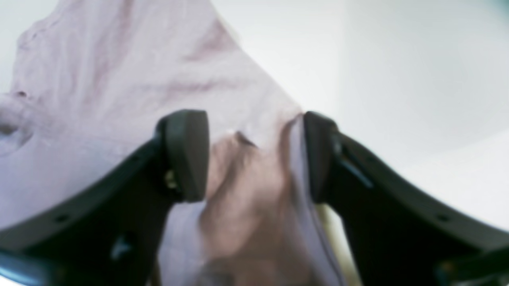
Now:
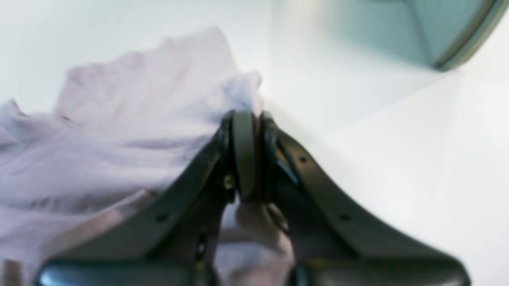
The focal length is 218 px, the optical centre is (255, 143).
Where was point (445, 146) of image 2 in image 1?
out of view
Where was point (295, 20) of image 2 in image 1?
out of view
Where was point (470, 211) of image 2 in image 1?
out of view
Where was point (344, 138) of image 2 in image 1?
[467, 151]
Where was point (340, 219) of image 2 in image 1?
on the gripper
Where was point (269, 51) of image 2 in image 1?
out of view
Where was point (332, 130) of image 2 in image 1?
[446, 133]
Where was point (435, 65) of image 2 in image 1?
out of view
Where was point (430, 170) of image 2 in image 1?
out of view
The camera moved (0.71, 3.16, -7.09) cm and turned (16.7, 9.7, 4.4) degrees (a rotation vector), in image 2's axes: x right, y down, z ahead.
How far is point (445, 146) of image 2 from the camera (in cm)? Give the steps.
Match in image 1: out of view, so can't triangulate
Depth ≈ 17.4 cm
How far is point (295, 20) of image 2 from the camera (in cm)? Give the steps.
Match in image 1: out of view, so can't triangulate
Depth ≈ 24.6 cm
